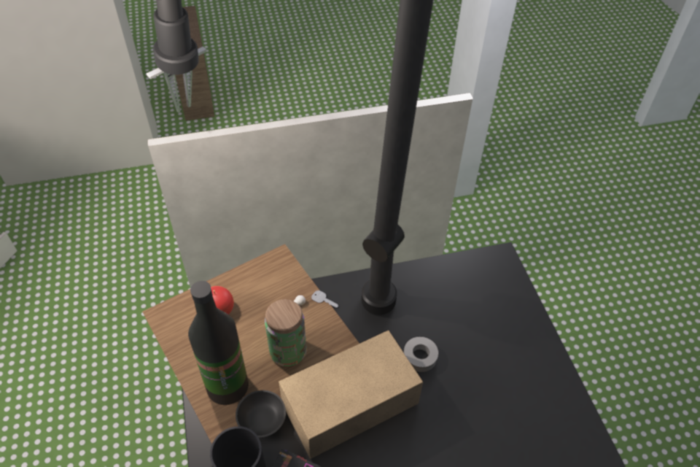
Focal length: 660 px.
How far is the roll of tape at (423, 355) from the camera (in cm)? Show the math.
True size ≈ 6.5 cm
Endpoints: (412, 338), (432, 368)
Size in the image = sqrt((432 - 412)^2 + (368 - 338)^2) = 36 px
Depth = focal length * true size / size in the image = 660 * 6.5 / 36 = 119.2 cm
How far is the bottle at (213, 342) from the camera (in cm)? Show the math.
True size ≈ 7.3 cm
Endpoints: (191, 348), (238, 337)
Size in the image = sqrt((238 - 191)^2 + (348 - 337)^2) = 48 px
Depth = focal length * true size / size in the image = 660 * 7.3 / 48 = 100.4 cm
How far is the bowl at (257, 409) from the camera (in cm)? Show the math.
True size ≈ 8.2 cm
Endpoints: (241, 400), (281, 424)
Size in the image = sqrt((281 - 241)^2 + (424 - 400)^2) = 47 px
Depth = focal length * true size / size in the image = 660 * 8.2 / 47 = 115.1 cm
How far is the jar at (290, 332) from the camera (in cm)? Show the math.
True size ≈ 6.5 cm
Endpoints: (267, 334), (305, 331)
Size in the image = sqrt((305 - 267)^2 + (334 - 331)^2) = 38 px
Depth = focal length * true size / size in the image = 660 * 6.5 / 38 = 112.9 cm
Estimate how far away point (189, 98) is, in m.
1.27
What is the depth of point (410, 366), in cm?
112.9
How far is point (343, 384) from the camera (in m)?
1.10
